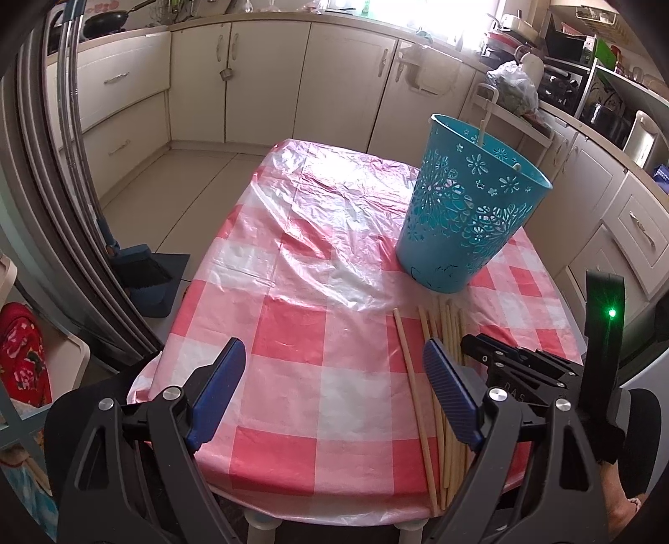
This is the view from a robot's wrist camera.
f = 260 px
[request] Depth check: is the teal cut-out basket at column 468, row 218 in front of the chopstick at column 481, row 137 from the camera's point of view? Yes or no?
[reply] Yes.
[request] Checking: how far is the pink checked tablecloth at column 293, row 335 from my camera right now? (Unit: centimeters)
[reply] 20.0 centimeters.
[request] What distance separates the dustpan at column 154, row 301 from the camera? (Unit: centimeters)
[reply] 54.8 centimeters.
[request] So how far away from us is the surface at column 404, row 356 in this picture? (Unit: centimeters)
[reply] 20.4 centimeters.
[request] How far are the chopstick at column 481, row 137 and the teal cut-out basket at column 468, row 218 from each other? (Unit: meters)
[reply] 0.118 meters.
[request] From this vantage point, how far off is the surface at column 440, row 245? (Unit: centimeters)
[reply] 22.8 centimeters.
